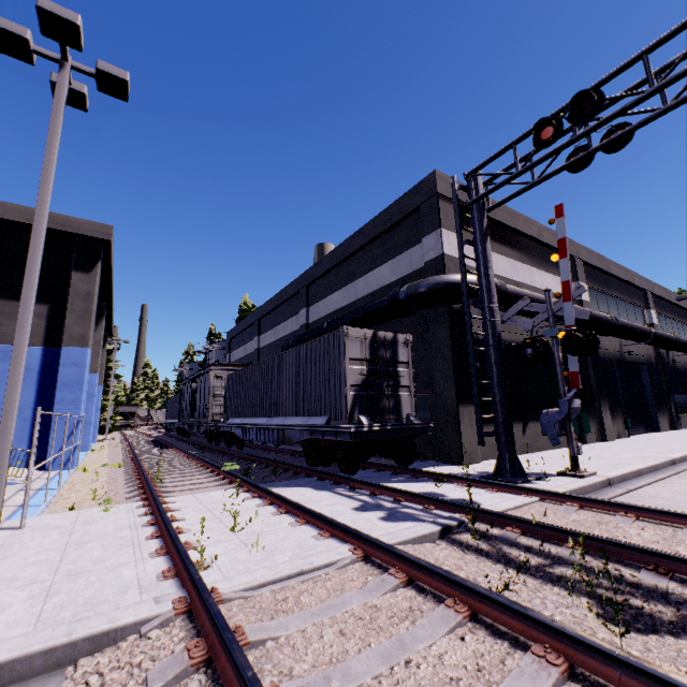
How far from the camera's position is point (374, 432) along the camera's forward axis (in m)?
8.94

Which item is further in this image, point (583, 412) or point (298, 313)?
point (298, 313)

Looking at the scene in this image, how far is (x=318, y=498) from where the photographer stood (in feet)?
24.4

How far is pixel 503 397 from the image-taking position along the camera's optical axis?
9.09 meters

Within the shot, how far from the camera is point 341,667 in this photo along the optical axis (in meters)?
2.55

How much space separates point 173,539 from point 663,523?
7407 millimetres

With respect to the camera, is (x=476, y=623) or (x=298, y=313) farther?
(x=298, y=313)

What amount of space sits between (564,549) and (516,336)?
38.4 ft

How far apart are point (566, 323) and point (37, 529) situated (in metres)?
12.6

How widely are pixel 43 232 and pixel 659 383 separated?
32811 mm

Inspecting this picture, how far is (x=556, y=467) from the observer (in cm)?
1035

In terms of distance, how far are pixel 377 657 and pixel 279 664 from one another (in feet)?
2.44

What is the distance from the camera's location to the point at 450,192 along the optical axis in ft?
44.5

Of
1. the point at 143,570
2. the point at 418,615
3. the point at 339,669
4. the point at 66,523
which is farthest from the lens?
the point at 66,523

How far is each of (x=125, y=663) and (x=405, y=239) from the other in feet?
48.0

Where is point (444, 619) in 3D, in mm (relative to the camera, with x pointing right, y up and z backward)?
(892, -2430, -3020)

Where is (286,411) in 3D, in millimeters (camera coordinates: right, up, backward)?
(-2048, -2431, -12250)

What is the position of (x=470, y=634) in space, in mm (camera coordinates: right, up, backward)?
(1070, -2453, -2891)

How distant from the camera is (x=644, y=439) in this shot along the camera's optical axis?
17766 millimetres

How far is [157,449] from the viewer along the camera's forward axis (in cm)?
2052

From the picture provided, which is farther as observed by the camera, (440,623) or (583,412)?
(583,412)

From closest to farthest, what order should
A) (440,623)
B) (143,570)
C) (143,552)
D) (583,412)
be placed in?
(440,623), (143,570), (143,552), (583,412)

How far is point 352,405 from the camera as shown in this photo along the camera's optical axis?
9.14 metres
